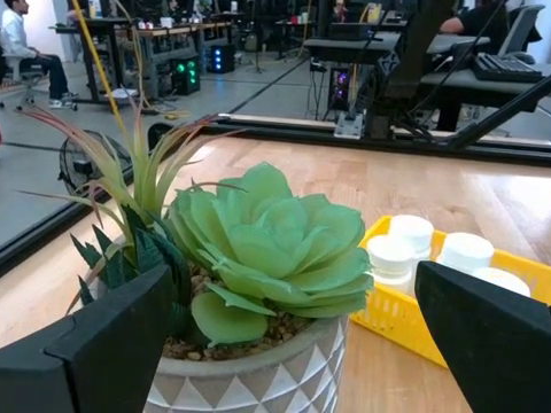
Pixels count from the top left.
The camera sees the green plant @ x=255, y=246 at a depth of 14.8 centimetres.
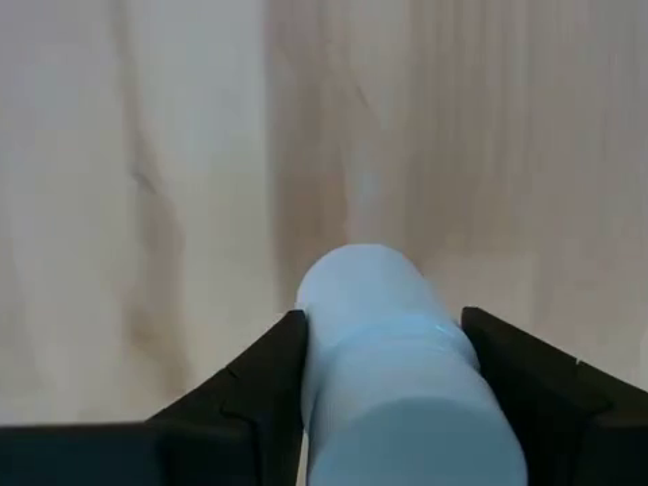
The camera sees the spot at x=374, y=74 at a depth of 13.0 centimetres.
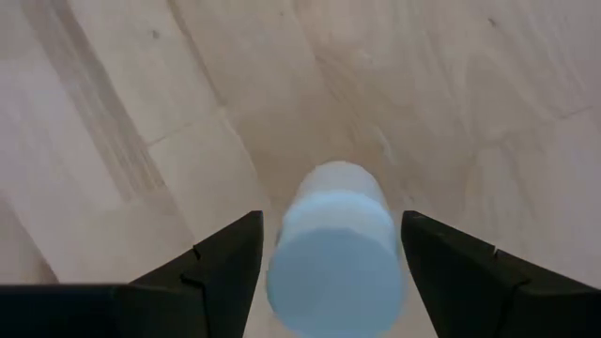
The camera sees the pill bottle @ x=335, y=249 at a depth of 8.8 centimetres.
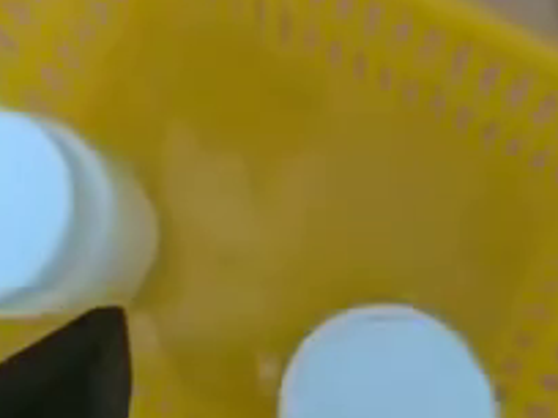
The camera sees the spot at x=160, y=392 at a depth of 20.0 centimetres.
